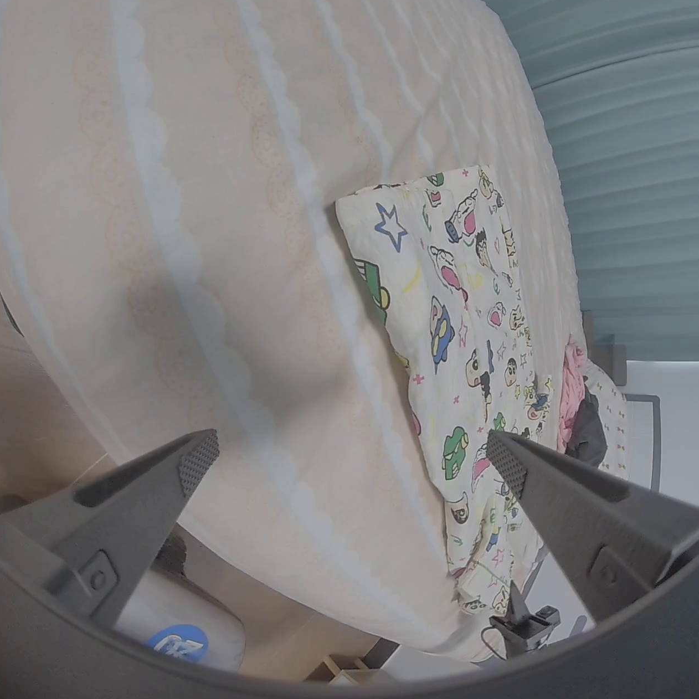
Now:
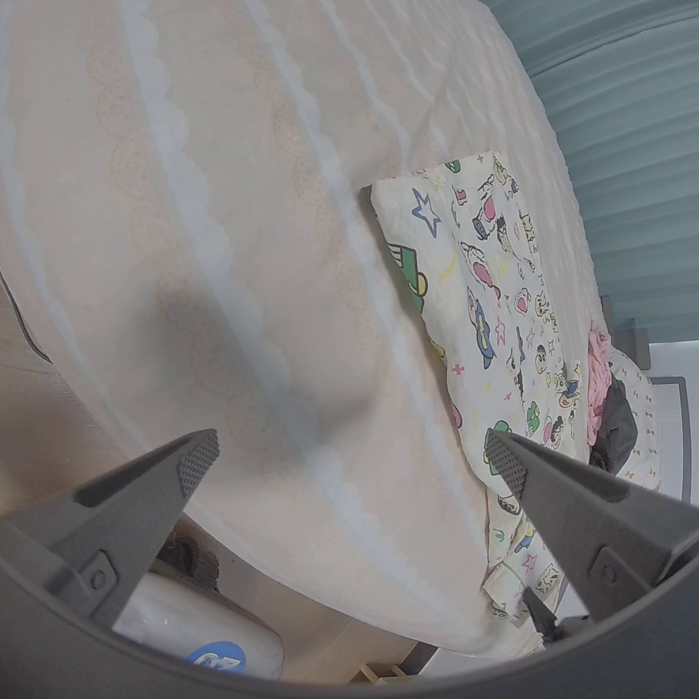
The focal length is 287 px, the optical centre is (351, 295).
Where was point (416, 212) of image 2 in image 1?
[379, 227]
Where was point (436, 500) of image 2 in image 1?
[391, 504]
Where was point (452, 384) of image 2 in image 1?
[413, 393]
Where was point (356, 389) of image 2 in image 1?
[315, 395]
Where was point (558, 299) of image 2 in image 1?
[534, 314]
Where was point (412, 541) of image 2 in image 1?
[365, 540]
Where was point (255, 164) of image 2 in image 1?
[230, 175]
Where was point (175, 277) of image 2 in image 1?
[145, 284]
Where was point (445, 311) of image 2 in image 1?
[407, 324]
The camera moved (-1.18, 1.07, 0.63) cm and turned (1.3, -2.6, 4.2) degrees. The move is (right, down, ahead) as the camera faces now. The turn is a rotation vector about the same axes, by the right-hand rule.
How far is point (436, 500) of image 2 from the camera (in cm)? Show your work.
Same point in image 1: (391, 504)
Lens distortion: too large to triangulate
Estimated depth ≈ 18.2 cm
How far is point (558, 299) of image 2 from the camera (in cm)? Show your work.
Same point in image 1: (534, 314)
Lens distortion: too large to triangulate
Estimated depth ≈ 47.3 cm
